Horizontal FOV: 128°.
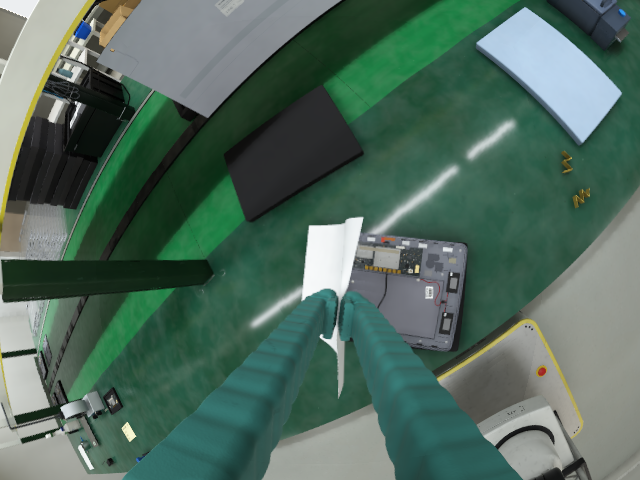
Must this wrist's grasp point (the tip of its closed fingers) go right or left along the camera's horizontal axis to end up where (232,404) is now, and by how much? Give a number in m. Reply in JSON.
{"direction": "left", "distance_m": 0.047}

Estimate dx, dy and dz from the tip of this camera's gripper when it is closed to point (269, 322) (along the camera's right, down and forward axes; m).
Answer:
(-0.133, 0.109, 0.326)

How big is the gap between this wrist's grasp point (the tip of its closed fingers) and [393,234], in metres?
0.28

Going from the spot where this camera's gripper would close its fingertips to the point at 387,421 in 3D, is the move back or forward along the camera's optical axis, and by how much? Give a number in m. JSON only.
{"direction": "back", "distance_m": 0.187}

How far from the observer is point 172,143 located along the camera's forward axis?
2.590 ft

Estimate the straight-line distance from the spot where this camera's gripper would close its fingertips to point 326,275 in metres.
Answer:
0.21

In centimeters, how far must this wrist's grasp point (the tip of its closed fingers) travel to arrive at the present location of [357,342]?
7.7

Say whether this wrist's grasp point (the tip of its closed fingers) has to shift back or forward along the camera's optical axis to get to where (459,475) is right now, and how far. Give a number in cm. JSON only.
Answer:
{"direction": "back", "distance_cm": 24.4}

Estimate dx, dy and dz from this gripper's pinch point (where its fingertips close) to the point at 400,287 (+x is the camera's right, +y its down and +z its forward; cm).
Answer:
(12.6, 0.9, 20.3)

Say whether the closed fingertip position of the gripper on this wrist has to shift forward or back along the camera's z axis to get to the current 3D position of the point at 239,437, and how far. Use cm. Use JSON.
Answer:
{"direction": "back", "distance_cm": 23.1}

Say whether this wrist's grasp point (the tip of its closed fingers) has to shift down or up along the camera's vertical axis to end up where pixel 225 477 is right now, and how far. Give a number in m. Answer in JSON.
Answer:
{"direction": "up", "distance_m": 0.023}

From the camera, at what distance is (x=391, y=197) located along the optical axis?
0.53 metres

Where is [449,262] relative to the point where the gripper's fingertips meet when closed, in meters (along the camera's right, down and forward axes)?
(0.206, -0.038, 0.170)

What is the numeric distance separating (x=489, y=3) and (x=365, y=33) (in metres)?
0.34

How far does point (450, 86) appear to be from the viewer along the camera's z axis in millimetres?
490

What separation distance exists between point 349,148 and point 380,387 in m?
0.49

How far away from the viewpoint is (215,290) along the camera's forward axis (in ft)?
2.24

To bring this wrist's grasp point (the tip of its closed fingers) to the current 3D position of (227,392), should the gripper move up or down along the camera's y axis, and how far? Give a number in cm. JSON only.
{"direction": "up", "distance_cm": 2.5}

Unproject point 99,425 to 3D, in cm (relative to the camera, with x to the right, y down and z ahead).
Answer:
(-125.7, 105.8, 103.6)

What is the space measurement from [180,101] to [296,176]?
0.28 m
